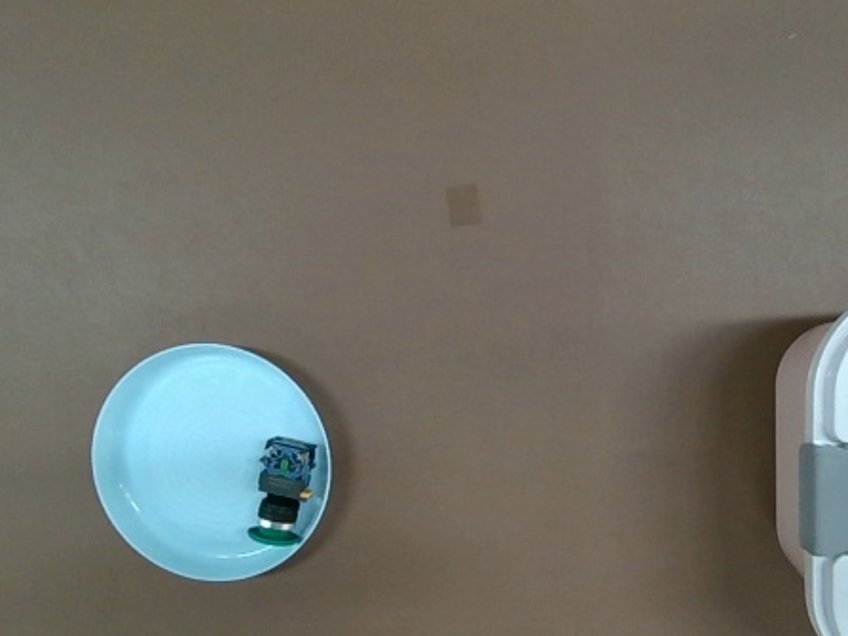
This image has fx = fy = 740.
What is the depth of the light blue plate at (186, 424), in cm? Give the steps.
Physical size ≈ 18.5 cm
Edge pixels: (93, 462), (329, 462)
Size in the image = 329 − 93 = 236 px
Depth = focal length × physical size ÷ size in the image = 740 × 18.5 ÷ 236 = 58.0 cm
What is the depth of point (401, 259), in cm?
55.5
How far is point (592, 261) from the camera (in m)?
0.55
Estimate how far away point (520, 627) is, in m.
0.59
